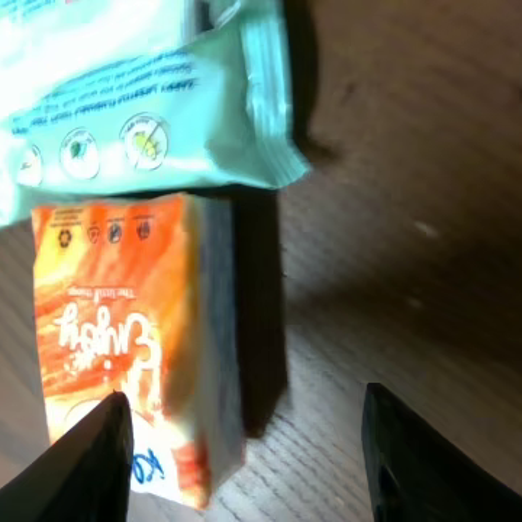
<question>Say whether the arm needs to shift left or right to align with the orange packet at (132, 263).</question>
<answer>left</answer>
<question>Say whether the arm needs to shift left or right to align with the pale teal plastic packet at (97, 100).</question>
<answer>left</answer>
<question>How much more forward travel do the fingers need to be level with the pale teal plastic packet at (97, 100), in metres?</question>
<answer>0.04 metres</answer>
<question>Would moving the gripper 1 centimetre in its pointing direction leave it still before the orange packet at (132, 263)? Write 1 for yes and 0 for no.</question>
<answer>1</answer>
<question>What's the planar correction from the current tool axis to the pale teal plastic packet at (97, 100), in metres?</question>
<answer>0.03 metres left, 0.06 metres up</answer>
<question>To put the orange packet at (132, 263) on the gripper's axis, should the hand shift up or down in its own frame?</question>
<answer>up</answer>
